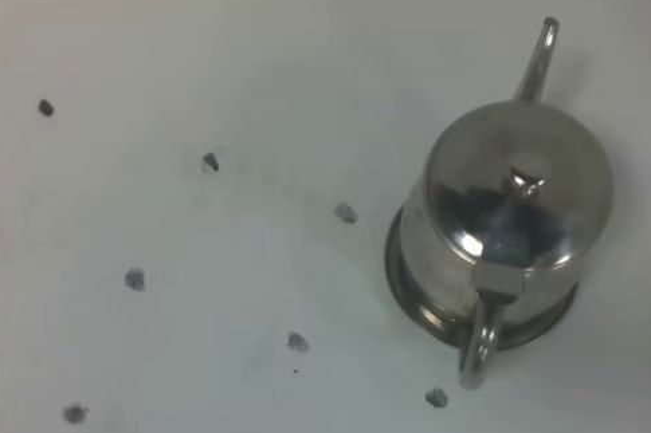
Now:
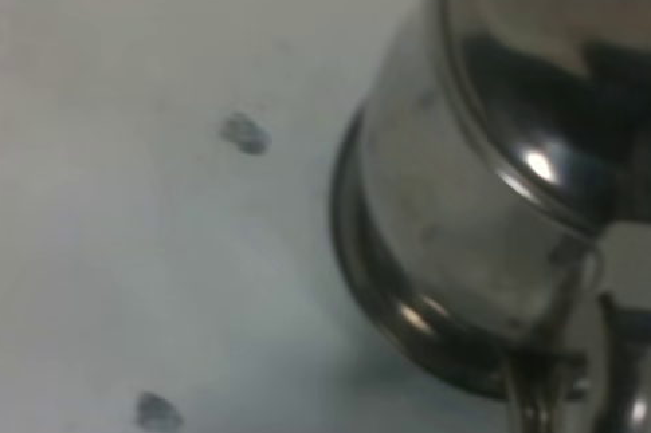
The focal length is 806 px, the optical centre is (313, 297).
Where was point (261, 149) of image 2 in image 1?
[353, 221]
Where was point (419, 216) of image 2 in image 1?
[420, 256]
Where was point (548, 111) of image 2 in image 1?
[460, 221]
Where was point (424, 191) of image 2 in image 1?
[422, 246]
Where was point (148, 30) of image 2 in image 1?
[302, 159]
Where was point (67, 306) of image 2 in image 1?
[256, 290]
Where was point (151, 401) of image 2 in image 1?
[294, 336]
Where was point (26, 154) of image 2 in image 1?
[240, 217]
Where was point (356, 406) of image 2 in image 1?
[391, 348]
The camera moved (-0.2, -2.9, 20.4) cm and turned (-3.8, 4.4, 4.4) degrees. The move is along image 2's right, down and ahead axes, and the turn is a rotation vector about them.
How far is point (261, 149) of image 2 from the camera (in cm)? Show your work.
Same point in image 1: (353, 221)
Lens distortion: small
With the camera's turn undone = (353, 221) rotated by (3.8, -4.4, -4.4) degrees = (283, 166)
Disparity in x = 283 - 261 = 22 px
Pixels from centre = 283 - 313 = -30 px
Depth = (focal length * move right - pixels from centre * move ahead) / disparity = (806 * (-0.2) - (-30) * 20.4) / 22 = (-161.2 - (-612)) / 22 = 450.8 / 22 = 20.5 cm
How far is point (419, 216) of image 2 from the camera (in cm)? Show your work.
Same point in image 1: (420, 256)
Lens distortion: small
With the camera's turn undone = (420, 256) rotated by (3.8, -4.4, -4.4) degrees = (353, 197)
Disparity in x = 353 - 419 = -66 px
Pixels from centre = 353 - 313 = 40 px
Depth = (focal length * move right - pixels from centre * move ahead) / disparity = (806 * (-0.2) - 40 * 20.4) / (-66) = (-161.2 - 816) / (-66) = -977.2 / (-66) = 14.8 cm
